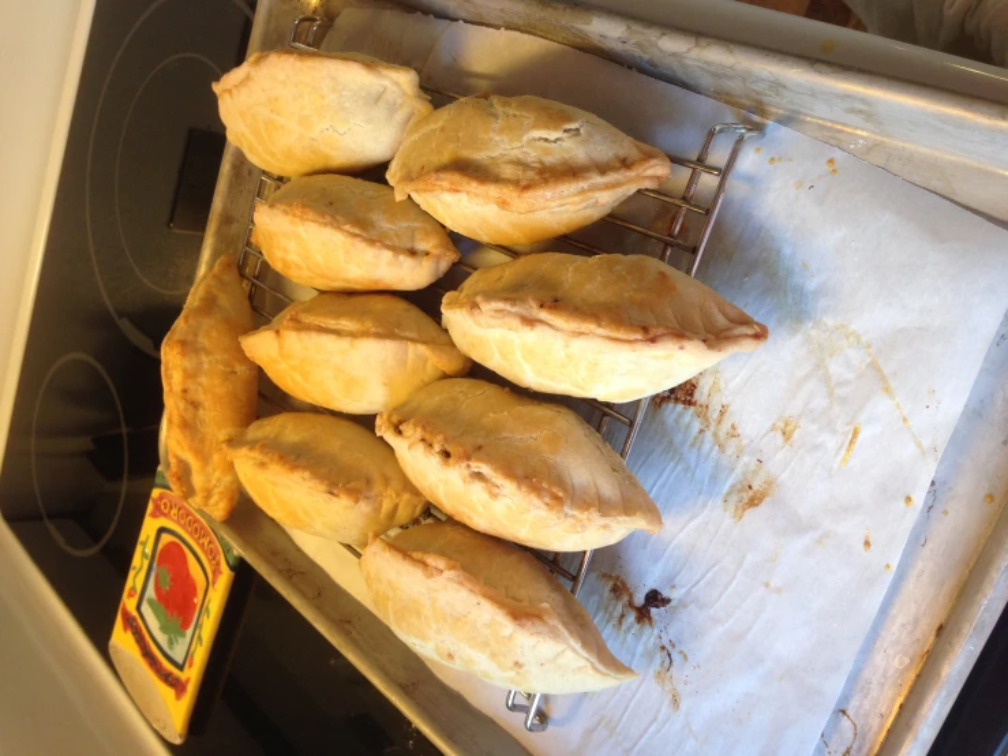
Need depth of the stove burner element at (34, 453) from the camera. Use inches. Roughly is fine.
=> 32 in
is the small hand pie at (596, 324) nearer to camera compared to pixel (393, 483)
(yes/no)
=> yes
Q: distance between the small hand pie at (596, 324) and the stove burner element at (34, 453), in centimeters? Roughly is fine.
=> 55 cm
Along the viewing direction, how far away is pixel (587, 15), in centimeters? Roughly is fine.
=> 50 cm
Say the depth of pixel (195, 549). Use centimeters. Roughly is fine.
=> 70 cm
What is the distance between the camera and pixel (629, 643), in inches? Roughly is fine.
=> 22 in
